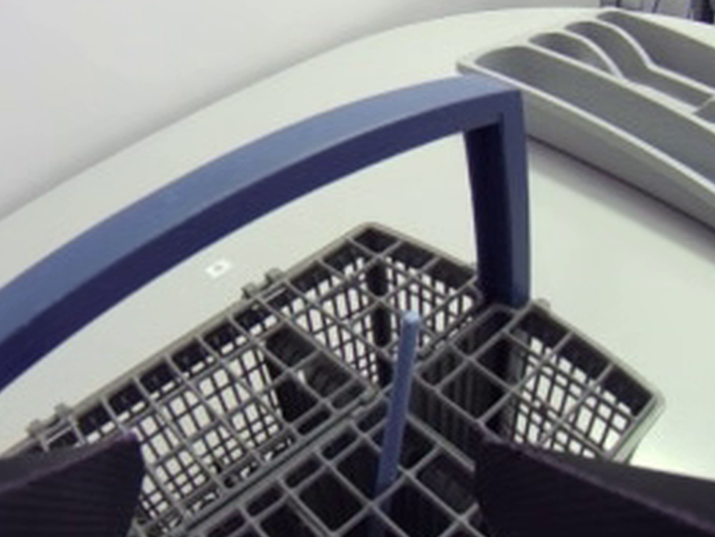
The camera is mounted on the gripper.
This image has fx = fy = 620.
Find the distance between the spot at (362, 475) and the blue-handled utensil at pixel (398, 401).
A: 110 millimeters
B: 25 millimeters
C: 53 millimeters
C
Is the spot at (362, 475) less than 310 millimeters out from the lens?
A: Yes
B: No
A
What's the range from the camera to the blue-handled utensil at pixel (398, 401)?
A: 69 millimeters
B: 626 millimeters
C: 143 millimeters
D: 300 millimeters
C
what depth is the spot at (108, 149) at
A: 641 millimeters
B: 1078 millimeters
A
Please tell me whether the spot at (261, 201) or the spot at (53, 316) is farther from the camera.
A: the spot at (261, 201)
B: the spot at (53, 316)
A
